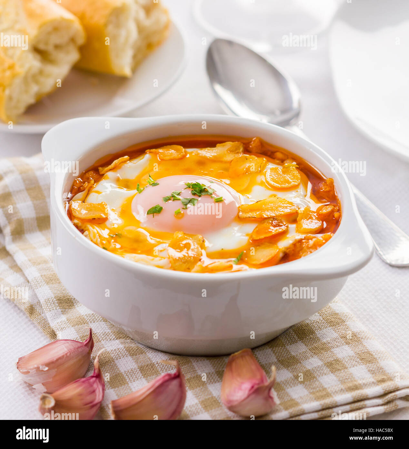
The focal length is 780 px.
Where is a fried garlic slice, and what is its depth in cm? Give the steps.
Location: (267, 208)
Edges: (238, 211), (296, 205)
Size in the image = √((296 − 238)² + (211 − 205)²) = 58 px
Physical size ≈ 2.3 cm
Depth = focal length × physical size ÷ size in the image = 780 × 2.3 ÷ 58 = 30.9 cm
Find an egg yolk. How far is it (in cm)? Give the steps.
Location: (193, 211)
Edges: (131, 206), (240, 203)
Size in the image = √((240 − 131)² + (206 − 203)²) = 109 px
Physical size ≈ 4.3 cm
Depth = focal length × physical size ÷ size in the image = 780 × 4.3 ÷ 109 = 30.8 cm
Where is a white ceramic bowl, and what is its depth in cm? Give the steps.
Location: (181, 292)
Edges: (50, 204), (335, 294)
Size in the image = √((335 − 50)² + (294 − 204)²) = 299 px
Physical size ≈ 10.7 cm
Depth = focal length × physical size ÷ size in the image = 780 × 10.7 ÷ 299 = 27.9 cm
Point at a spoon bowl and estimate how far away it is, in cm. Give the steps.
Location: (250, 84)
Edges: (207, 51), (295, 118)
Size in the image = √((295 − 207)² + (118 − 51)²) = 111 px
Physical size ≈ 6.6 cm
Depth = focal length × physical size ÷ size in the image = 780 × 6.6 ÷ 111 = 46.4 cm
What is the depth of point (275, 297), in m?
0.27
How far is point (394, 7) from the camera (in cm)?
50.2
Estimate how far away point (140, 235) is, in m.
0.30
